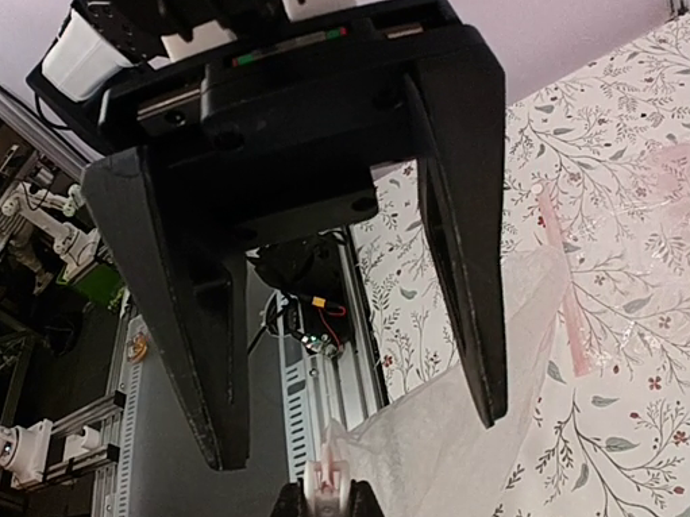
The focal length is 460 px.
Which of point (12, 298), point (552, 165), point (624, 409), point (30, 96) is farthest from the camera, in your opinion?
point (12, 298)

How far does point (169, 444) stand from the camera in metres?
0.644

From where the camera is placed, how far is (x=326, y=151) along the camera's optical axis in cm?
13.2

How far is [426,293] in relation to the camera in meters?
0.557

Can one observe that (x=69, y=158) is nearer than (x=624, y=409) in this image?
No

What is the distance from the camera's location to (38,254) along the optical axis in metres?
3.043

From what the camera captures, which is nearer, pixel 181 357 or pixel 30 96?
pixel 181 357

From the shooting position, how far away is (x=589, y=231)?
47.6 centimetres

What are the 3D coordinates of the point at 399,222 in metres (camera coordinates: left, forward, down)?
(-0.077, 0.653, -0.052)

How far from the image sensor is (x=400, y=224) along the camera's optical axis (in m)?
0.649

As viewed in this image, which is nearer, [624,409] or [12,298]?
[624,409]

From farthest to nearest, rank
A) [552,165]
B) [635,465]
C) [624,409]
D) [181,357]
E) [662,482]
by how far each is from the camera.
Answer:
[552,165], [624,409], [635,465], [662,482], [181,357]

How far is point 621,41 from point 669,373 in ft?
1.974

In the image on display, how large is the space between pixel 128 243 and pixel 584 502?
16.14 inches

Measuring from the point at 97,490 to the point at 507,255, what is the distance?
30.55 inches

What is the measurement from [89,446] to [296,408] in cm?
48.8

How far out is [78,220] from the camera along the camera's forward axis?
1.234 m

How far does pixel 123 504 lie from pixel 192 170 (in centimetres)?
73.4

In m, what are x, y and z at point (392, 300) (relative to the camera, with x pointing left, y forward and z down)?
(-0.060, 0.581, 0.053)

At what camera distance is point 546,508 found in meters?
0.344

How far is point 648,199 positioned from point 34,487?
1211mm

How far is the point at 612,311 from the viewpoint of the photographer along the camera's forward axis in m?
0.412

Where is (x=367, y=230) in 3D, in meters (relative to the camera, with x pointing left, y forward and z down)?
(-0.034, 0.680, -0.042)
